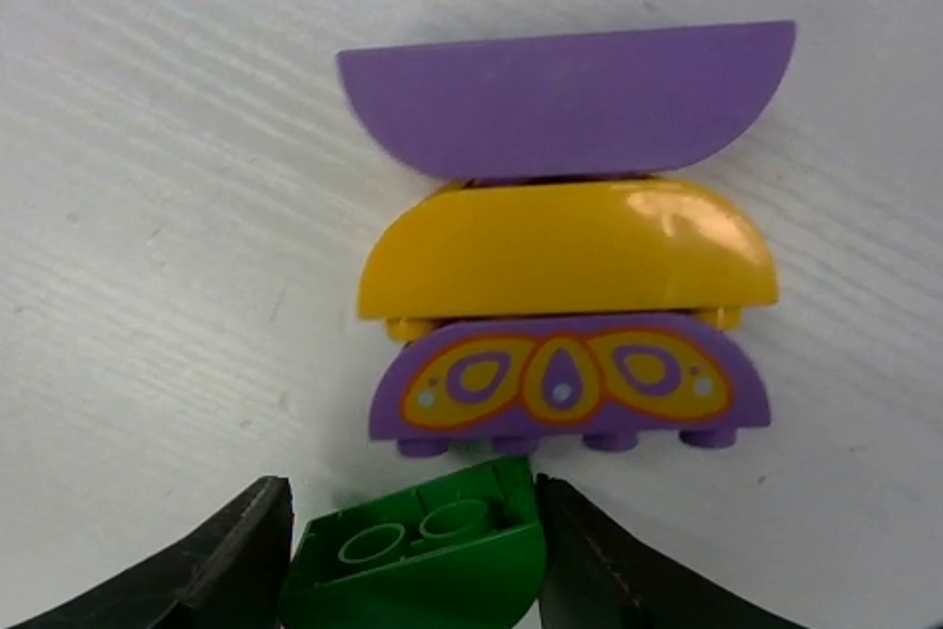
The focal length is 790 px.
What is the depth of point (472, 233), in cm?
11.6
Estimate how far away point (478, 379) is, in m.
0.121
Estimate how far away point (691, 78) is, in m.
0.107
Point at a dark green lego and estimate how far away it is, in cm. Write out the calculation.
Location: (418, 576)
Edges: (285, 625), (542, 539)
Apparent size = √((542 − 285)² + (625 − 539)²) = 271 px
Physical size ≈ 4.3 cm
Depth = focal length × physical size ÷ apparent size = 790 × 4.3 ÷ 271 = 12.5 cm
